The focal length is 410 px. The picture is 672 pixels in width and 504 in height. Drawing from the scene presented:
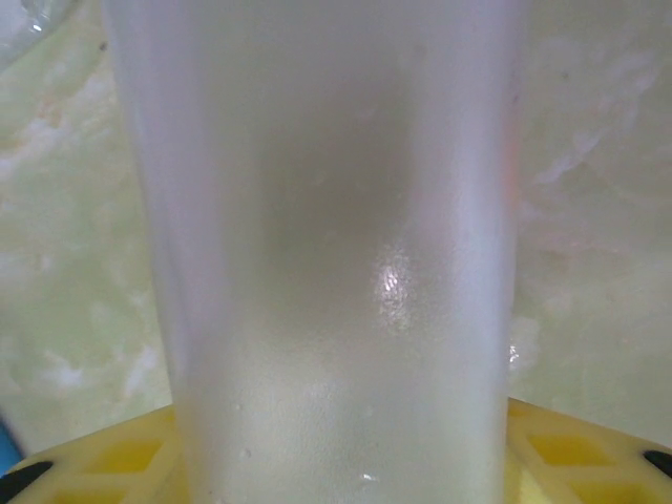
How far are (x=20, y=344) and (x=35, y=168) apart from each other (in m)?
0.066

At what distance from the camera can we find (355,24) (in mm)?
52

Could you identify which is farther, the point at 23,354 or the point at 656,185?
the point at 23,354

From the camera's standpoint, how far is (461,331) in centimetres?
6.0

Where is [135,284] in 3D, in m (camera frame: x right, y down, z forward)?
(-0.073, 0.011, 0.146)

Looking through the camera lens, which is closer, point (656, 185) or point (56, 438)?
point (656, 185)

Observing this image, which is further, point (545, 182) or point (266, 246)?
point (545, 182)

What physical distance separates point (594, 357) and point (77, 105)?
0.651 feet

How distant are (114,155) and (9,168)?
0.128ft

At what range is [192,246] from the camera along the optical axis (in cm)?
5.8

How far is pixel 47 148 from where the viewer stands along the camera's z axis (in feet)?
0.463

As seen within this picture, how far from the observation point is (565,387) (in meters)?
0.143

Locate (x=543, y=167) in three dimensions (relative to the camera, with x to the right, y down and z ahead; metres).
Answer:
(0.067, -0.028, 0.133)

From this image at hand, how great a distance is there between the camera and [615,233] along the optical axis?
0.441ft

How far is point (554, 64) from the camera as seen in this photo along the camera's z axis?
0.421ft

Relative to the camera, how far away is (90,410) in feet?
0.507

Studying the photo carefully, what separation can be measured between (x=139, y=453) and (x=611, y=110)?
0.513 feet
